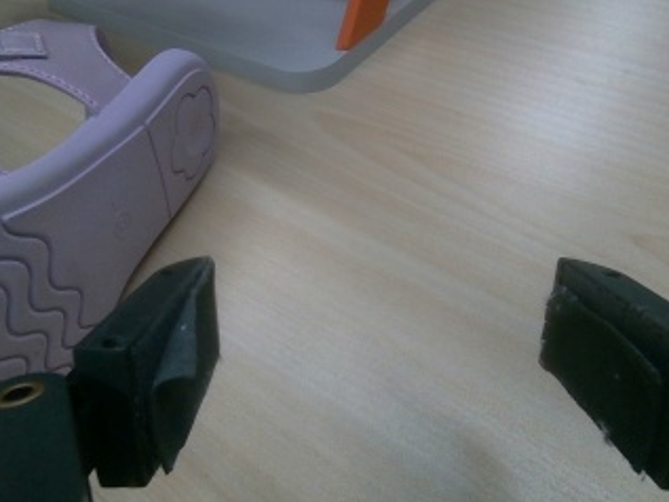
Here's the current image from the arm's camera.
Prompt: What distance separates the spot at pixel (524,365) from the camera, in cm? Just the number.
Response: 13.9

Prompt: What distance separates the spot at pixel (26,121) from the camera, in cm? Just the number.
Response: 23.5

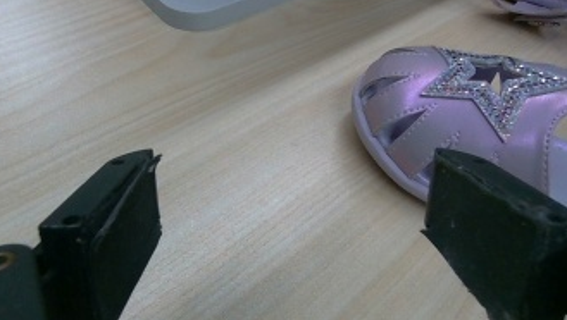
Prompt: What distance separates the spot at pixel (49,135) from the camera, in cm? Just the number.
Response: 15.0

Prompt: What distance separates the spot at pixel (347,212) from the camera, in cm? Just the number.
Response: 15.3

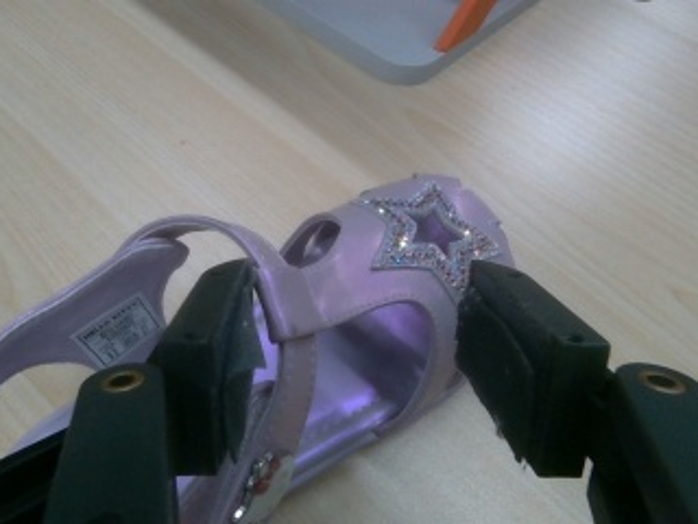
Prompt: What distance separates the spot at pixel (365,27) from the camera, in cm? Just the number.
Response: 26.2

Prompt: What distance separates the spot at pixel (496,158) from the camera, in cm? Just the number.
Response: 23.6

